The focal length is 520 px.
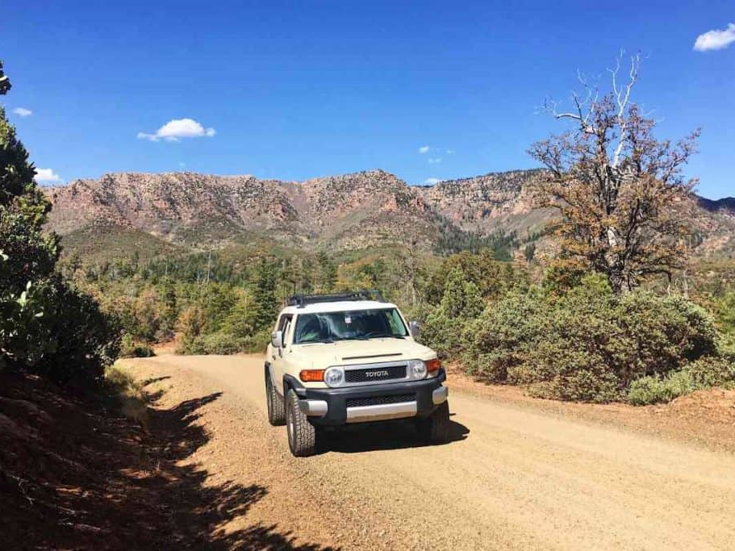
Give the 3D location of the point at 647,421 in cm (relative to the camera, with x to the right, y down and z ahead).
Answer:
(477, 249, 897)

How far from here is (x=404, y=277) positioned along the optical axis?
61.3 m

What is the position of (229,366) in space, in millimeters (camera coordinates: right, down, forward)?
(-6647, 4392, 24705)

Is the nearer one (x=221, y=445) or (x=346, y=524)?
(x=346, y=524)

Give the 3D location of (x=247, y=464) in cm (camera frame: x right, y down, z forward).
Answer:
(-170, 266, 724)

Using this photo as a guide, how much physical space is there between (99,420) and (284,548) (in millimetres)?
6997

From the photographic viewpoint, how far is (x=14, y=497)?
4.73 metres

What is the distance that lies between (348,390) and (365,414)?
366 mm

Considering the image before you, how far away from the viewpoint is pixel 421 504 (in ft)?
17.4

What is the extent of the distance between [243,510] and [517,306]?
12230 mm

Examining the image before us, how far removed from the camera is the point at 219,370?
2237 centimetres

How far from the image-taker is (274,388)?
9111mm

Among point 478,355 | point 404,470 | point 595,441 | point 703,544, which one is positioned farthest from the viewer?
point 478,355

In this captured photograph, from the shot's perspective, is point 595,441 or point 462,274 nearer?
point 595,441

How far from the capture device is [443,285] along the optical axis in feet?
214

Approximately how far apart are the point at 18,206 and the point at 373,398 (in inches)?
724

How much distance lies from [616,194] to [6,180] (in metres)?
21.9

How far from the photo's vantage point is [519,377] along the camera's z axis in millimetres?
14055

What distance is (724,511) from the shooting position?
16.4ft

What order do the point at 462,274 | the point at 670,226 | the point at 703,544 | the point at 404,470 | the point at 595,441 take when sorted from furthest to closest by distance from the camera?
the point at 462,274
the point at 670,226
the point at 595,441
the point at 404,470
the point at 703,544

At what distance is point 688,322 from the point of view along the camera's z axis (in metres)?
11.5

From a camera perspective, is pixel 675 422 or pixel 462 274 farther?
pixel 462 274

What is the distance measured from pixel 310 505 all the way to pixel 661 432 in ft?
18.9
